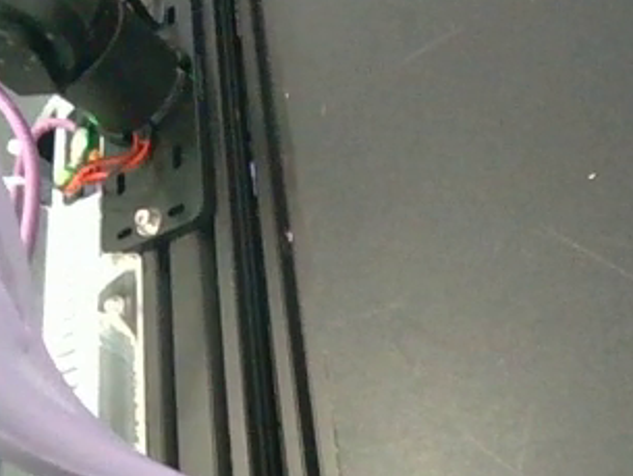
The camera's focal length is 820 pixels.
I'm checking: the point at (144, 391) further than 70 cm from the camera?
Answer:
No.
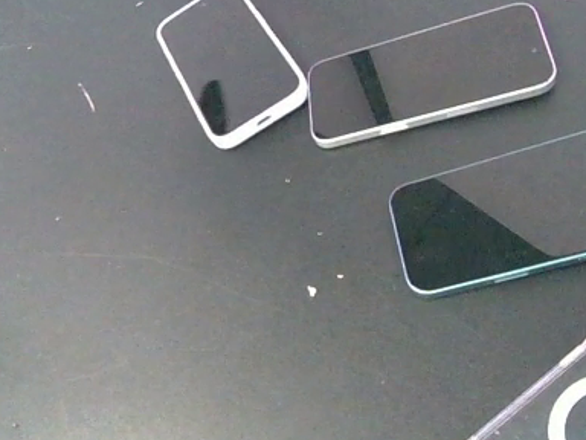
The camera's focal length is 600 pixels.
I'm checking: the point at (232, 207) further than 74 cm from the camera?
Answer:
No.
